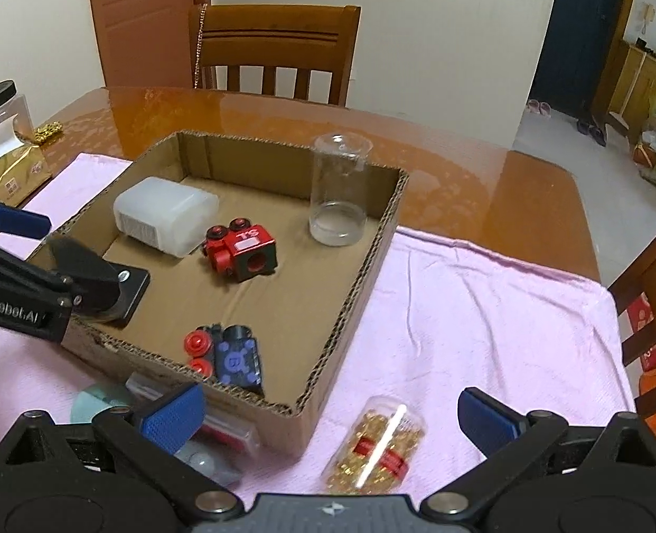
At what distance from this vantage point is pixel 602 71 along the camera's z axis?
104.43 inches

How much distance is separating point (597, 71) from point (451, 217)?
3746 mm

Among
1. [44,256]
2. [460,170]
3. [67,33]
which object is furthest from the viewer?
[67,33]

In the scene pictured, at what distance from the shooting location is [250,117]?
0.56 metres

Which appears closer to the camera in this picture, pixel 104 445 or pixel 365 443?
pixel 104 445

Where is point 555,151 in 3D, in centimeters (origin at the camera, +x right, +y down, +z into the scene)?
(150.0, -79.4, 222.6)

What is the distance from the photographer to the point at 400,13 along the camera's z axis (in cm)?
162.7

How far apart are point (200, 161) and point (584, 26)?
3.83m

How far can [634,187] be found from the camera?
2.09 meters

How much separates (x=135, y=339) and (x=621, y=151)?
3.50 m

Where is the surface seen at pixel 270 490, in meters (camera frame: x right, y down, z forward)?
(-0.037, 0.141, 0.219)

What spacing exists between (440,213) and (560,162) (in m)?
2.25

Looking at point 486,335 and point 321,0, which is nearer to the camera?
point 486,335

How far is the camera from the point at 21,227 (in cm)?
21.0

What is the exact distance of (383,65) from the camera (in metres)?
1.87

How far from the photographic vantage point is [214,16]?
73.2cm

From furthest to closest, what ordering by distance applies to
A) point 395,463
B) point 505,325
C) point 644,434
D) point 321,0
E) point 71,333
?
point 321,0 > point 505,325 > point 71,333 > point 395,463 > point 644,434

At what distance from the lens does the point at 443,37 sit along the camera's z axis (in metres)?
1.65

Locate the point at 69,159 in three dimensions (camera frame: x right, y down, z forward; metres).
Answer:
(-0.390, -0.169, 0.487)

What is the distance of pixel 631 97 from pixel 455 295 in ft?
11.72

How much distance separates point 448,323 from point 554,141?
8.800ft

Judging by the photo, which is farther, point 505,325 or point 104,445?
point 505,325

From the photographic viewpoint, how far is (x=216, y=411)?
0.20 metres
